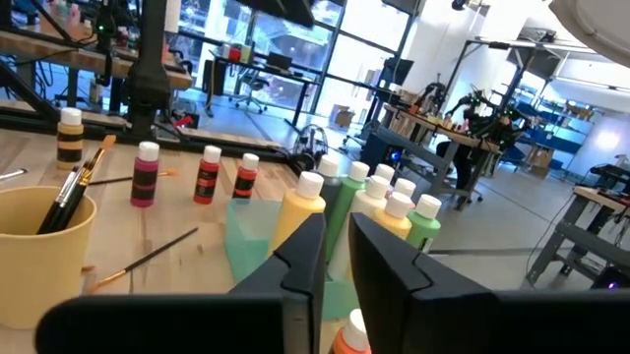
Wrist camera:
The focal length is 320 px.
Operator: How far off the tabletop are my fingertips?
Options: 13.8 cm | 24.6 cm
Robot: 24.6 cm
